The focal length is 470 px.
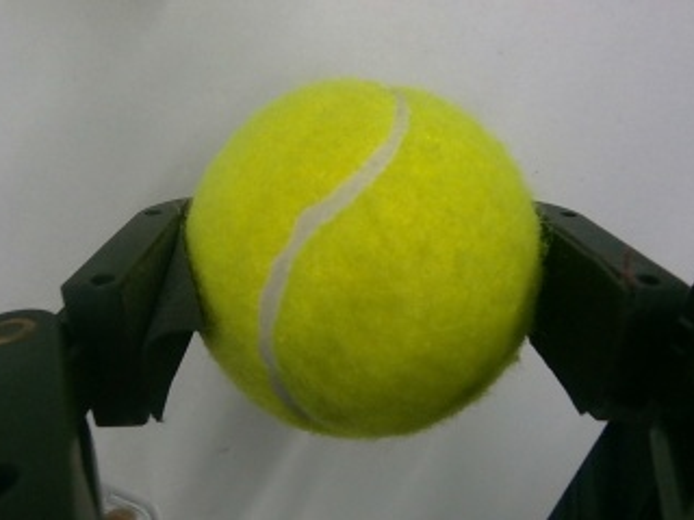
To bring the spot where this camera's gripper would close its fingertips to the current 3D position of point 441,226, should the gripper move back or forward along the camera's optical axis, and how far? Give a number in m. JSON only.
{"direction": "back", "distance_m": 0.045}

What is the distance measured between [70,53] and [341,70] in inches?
2.98

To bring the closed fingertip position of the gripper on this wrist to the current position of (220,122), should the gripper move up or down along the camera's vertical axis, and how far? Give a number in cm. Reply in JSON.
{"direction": "up", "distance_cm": 3.5}

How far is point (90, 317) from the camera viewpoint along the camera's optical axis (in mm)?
68

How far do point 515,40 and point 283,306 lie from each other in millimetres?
126

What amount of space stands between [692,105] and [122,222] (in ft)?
0.602

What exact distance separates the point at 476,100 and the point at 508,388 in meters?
0.095

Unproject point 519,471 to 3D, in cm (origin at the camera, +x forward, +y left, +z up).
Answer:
(16.5, -6.0, -7.4)

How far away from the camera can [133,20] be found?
0.128 m

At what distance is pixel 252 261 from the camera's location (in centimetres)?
6.4

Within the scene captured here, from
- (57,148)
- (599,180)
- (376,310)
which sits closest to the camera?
(376,310)

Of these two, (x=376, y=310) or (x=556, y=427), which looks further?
(x=556, y=427)

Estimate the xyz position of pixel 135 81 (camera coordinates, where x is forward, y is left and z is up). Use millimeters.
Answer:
(131, 60, 51)

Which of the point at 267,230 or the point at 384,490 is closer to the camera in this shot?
the point at 267,230

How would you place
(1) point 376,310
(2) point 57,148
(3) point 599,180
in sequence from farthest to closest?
(3) point 599,180, (2) point 57,148, (1) point 376,310

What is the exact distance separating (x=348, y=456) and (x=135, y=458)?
67 mm

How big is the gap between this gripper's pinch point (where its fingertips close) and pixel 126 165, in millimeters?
73

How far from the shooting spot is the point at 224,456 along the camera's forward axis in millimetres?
149

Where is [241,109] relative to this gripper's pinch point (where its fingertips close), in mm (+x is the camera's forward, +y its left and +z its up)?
(28, 32, 39)

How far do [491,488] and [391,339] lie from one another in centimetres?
13.2

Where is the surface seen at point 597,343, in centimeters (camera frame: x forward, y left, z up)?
(8.0, -4.2, -1.4)

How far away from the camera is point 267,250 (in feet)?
0.206

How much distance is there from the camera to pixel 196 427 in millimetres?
146

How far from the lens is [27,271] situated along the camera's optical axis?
0.133 metres

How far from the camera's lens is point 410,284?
0.200ft

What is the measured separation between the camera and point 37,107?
12.8cm

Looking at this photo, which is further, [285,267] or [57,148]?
[57,148]
